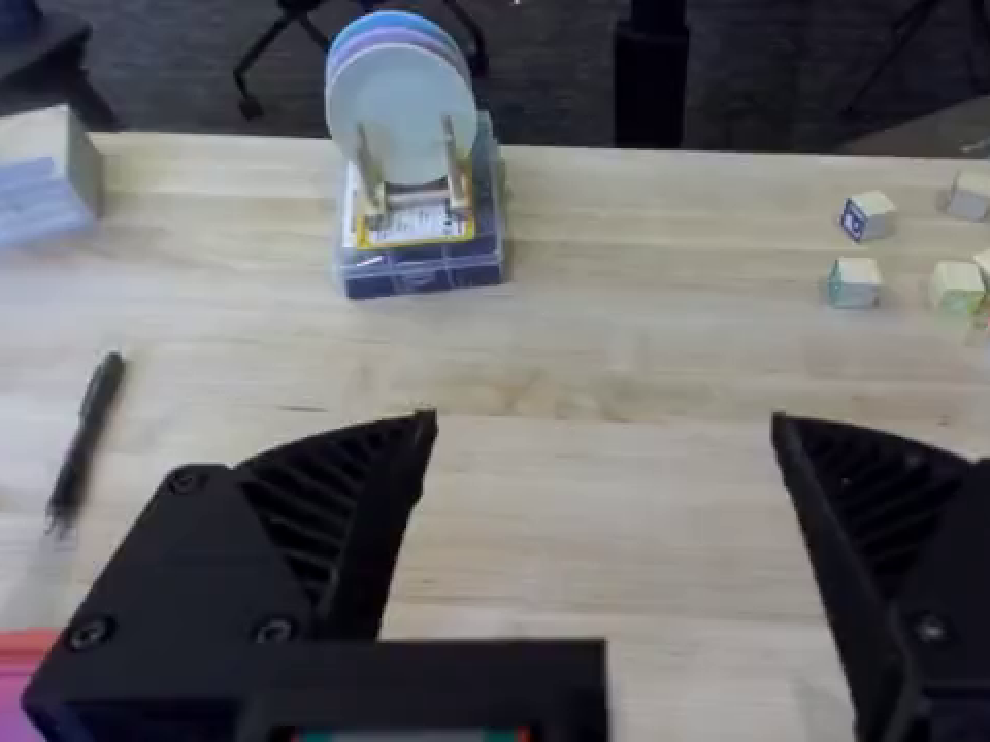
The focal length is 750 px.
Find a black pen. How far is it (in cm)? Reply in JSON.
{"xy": [67, 495], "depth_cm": 49.6}
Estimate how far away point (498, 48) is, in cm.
247.4
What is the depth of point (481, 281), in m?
0.614
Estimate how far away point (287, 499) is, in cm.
13.9
